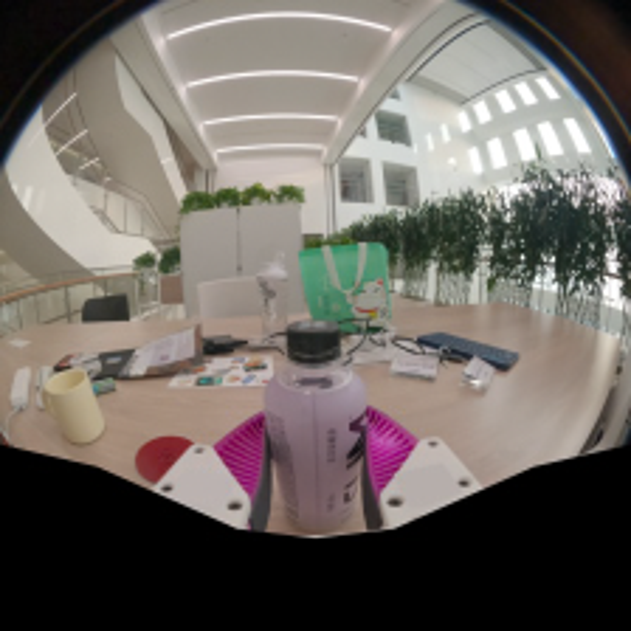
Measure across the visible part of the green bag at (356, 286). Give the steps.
Physical size ≈ 24.6 cm
Opposite edges: (304, 291), (388, 284)
Size in pixels = √((388 − 304)² + (291 − 284)²) = 84 px
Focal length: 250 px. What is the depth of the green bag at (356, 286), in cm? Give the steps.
Depth = focal length × physical size / size in pixels = 250 × 24.6 / 84 = 73.2 cm
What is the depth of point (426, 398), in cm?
34.5
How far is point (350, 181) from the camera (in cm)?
600.7
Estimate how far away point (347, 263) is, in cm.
68.4
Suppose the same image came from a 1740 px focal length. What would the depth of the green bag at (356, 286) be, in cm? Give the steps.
Depth = focal length × physical size / size in pixels = 1740 × 24.6 / 84 = 509.6 cm
